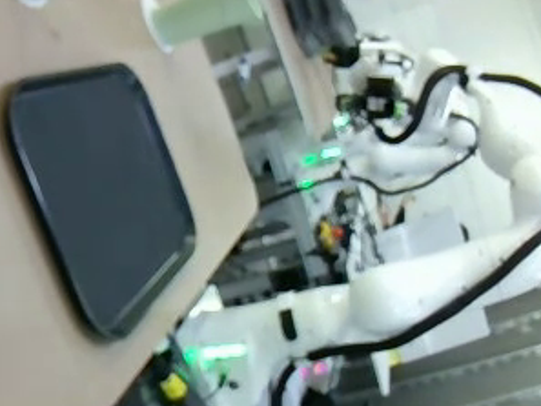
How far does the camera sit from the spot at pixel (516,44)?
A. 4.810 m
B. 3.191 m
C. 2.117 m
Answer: A
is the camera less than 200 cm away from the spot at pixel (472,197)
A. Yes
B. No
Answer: B
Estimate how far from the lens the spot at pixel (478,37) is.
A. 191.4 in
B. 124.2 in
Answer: A
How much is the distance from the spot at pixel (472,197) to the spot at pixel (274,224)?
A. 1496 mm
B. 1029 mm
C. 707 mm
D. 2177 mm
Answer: D
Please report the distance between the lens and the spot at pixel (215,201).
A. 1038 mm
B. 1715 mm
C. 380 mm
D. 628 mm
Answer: A
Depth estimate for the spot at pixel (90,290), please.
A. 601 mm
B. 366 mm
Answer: A
